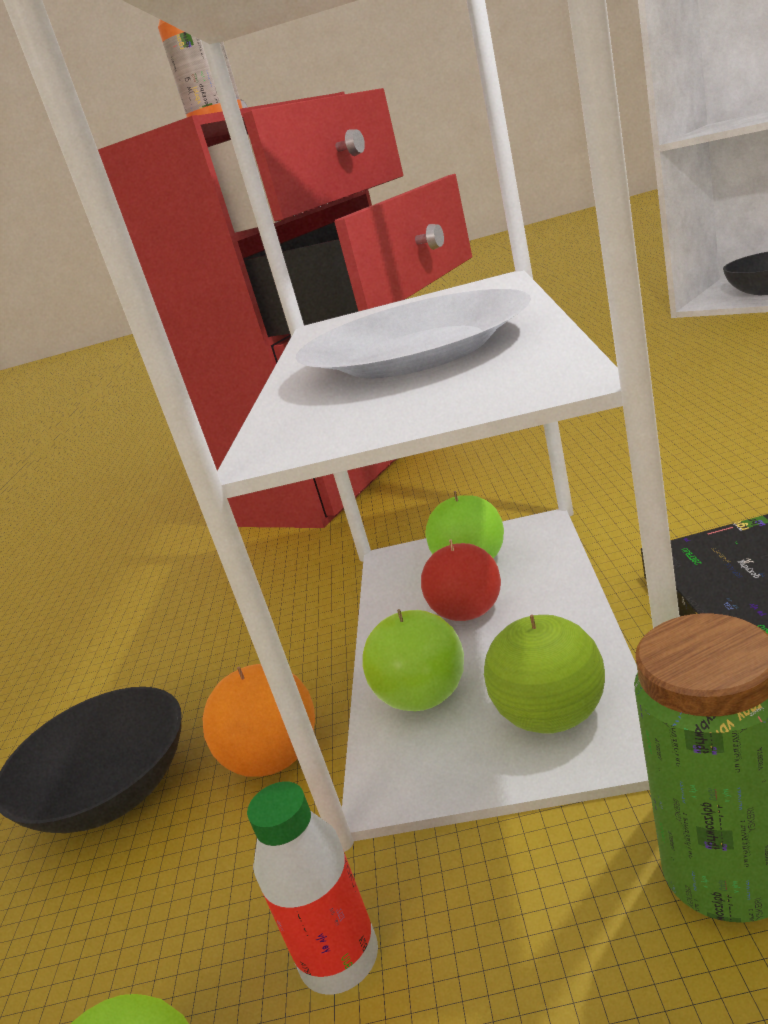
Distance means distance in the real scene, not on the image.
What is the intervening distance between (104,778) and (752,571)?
0.54m

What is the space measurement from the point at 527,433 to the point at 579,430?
0.238ft

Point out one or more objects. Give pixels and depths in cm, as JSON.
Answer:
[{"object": "jar", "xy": [708, 759], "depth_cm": 36.1}, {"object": "bowl", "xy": [92, 761], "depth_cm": 66.2}]

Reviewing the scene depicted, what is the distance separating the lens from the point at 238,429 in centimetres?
96.9

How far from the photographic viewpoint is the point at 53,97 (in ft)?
1.10

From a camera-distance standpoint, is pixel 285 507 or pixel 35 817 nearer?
pixel 35 817

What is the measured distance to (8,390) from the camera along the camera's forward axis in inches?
101.71

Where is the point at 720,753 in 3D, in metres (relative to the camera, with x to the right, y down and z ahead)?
(0.151, 0.109, 0.358)

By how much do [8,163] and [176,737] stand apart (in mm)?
2846

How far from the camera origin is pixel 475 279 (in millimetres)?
2242

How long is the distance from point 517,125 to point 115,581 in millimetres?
2502

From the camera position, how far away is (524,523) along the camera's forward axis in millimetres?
843

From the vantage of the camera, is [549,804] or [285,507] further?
[285,507]

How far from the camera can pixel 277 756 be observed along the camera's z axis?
0.57m

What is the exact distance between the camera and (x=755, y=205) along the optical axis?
1.43 metres

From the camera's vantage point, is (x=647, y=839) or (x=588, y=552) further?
(x=588, y=552)

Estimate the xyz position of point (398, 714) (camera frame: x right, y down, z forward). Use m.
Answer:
(0.011, 0.156, 0.614)

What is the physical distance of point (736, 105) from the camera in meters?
1.37
